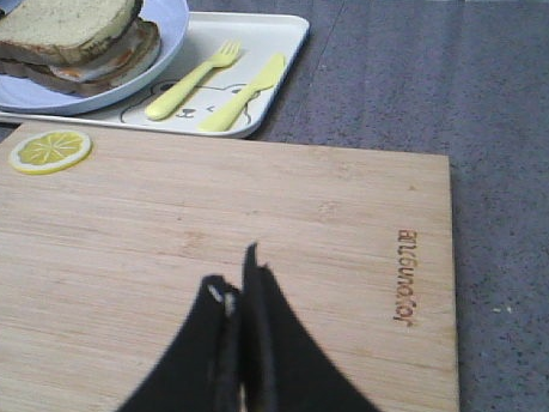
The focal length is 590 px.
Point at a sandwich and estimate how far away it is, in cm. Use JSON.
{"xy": [77, 37], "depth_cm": 49.4}
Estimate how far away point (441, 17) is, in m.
0.661
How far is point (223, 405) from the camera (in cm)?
7.2
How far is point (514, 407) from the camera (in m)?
0.259
